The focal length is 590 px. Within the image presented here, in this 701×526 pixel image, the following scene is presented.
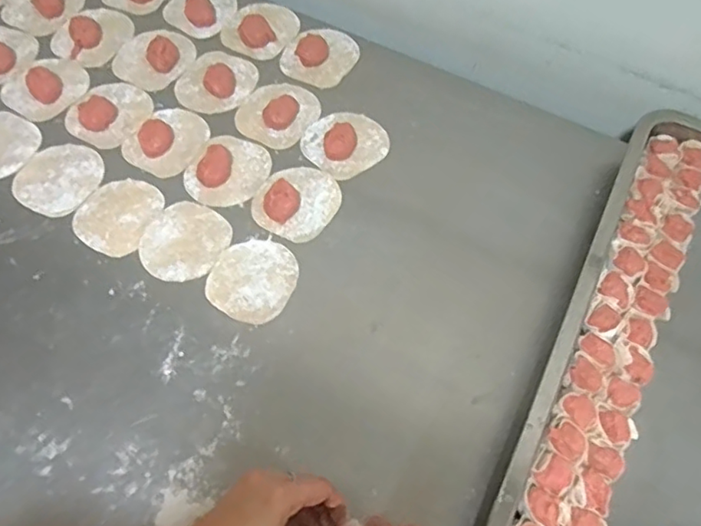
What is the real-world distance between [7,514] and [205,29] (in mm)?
526

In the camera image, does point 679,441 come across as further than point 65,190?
No

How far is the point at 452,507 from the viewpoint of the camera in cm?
48.4

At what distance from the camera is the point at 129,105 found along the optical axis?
2.086 ft

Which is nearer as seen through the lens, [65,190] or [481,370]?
[481,370]

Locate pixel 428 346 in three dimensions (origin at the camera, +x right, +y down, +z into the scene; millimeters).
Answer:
(71, 75, 535)

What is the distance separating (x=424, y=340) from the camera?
0.54 m

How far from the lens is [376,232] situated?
0.58 metres

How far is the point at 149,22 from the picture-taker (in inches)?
26.85

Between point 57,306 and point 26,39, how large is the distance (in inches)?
13.30

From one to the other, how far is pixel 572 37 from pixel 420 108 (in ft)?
0.57

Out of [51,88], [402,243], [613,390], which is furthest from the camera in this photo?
[51,88]

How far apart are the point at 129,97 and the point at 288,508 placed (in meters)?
0.46

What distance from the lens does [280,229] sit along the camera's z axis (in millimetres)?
580

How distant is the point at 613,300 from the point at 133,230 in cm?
45.3

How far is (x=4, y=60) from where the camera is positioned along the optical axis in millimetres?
656

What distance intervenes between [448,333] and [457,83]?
0.972ft

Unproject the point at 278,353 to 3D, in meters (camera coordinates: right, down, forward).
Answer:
(-0.064, 0.081, 0.528)

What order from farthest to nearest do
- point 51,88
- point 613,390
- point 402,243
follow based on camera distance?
point 51,88
point 402,243
point 613,390

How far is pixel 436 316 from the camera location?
54.6 cm

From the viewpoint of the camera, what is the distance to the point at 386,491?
0.49 meters

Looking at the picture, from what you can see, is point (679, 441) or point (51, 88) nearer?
point (679, 441)

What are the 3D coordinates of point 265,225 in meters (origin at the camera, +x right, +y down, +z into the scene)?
(-0.083, -0.037, 0.580)
